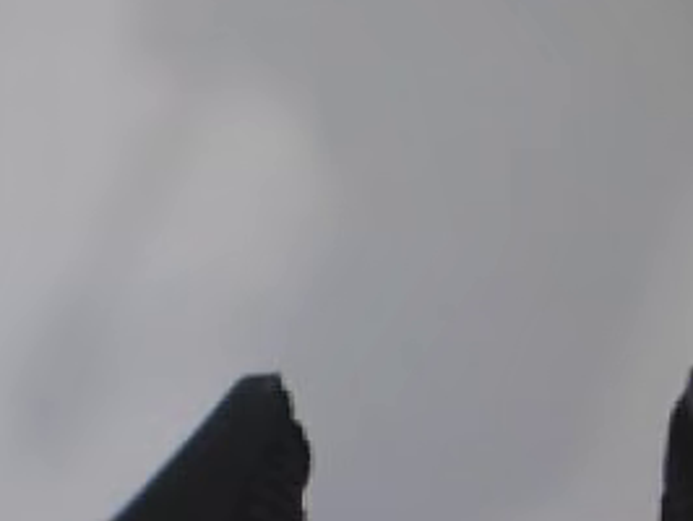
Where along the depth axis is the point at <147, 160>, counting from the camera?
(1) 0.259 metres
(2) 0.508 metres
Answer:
1
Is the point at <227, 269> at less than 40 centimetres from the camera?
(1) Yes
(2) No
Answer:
1
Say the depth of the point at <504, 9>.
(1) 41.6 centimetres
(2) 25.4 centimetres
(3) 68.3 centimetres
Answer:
2
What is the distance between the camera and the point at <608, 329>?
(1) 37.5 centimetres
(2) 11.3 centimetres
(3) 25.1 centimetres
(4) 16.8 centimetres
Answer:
3
